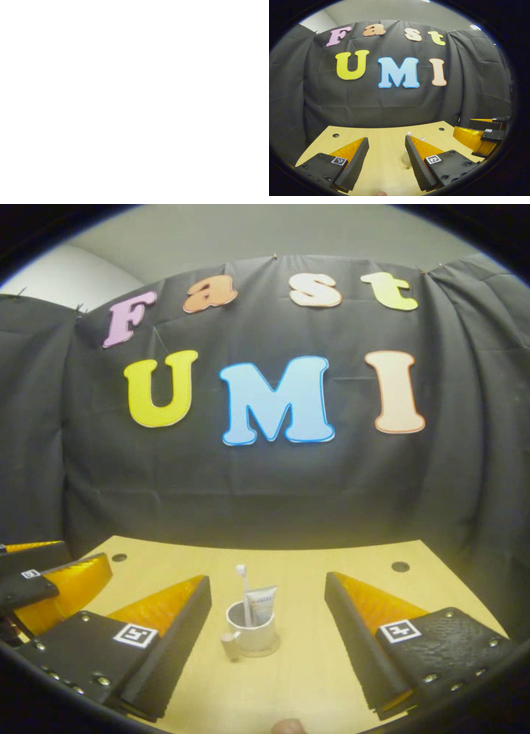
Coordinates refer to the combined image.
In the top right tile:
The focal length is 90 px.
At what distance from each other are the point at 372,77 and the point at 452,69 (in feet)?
2.852

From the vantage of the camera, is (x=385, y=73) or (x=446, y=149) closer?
(x=446, y=149)

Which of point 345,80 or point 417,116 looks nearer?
point 345,80

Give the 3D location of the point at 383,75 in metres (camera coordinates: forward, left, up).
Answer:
(0.734, 0.139, 0.223)

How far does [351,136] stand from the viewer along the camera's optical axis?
538 millimetres

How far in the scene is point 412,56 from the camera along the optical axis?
77.3cm

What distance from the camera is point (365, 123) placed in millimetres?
748

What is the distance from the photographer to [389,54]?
72.5 centimetres

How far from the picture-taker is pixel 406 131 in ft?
2.279

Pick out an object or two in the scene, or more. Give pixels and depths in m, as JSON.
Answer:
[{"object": "cup", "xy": [405, 158], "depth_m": 0.341}]

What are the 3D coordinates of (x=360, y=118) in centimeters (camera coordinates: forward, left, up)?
(73.3, 36.3, -22.3)

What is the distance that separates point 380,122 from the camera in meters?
0.783

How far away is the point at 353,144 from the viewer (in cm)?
9.5

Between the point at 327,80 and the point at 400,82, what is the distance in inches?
28.07

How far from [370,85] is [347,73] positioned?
25.8cm

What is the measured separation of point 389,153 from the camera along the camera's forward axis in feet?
1.364

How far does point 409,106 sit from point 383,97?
268 mm

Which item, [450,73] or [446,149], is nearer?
[446,149]
